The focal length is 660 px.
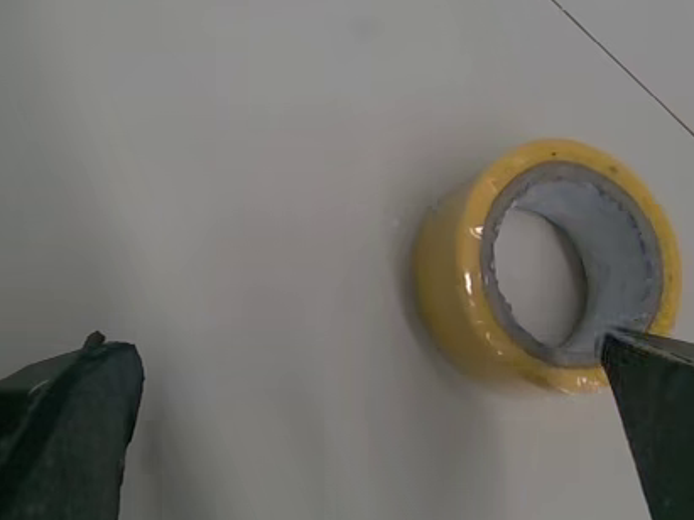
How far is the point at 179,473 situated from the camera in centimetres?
10.5

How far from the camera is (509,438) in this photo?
128mm

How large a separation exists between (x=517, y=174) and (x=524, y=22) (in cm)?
5.0

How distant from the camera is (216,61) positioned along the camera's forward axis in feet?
0.414

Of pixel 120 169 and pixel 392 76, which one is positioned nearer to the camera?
pixel 120 169

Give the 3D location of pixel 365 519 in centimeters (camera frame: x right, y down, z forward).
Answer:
(0.3, 4.5, 11.4)

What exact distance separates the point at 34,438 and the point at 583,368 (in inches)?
3.49

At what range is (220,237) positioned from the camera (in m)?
0.118

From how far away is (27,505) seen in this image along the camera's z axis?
2.34 inches

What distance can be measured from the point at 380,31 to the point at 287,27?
0.066ft

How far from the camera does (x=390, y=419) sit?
121 millimetres

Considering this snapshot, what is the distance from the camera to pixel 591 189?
0.426ft

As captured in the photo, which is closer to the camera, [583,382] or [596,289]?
[583,382]

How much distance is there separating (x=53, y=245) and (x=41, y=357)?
19 mm

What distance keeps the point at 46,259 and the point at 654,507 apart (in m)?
0.097

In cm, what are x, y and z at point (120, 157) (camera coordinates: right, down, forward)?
(-4.0, -1.8, 11.6)

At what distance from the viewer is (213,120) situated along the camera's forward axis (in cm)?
12.3

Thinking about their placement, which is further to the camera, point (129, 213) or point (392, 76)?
point (392, 76)

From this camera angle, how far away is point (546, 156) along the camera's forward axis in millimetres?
126

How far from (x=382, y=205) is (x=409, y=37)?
0.127 feet

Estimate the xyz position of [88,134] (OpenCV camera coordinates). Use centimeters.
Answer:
(-4.5, -2.2, 11.5)
